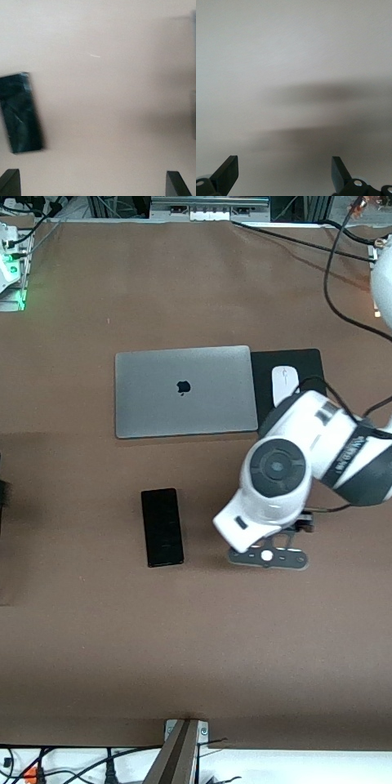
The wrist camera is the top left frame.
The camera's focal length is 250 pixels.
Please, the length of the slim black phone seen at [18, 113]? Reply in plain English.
My estimate is 156mm.
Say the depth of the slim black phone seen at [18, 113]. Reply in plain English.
485mm from the camera.
